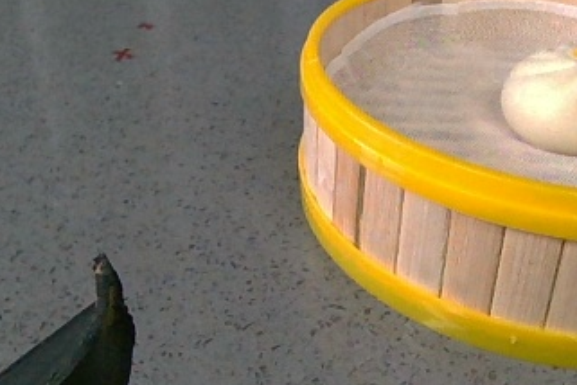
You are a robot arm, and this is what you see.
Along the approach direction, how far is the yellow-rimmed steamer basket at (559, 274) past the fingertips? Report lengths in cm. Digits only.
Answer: 9.4
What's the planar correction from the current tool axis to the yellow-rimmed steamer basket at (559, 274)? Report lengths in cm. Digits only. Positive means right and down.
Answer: (5.1, 6.7)
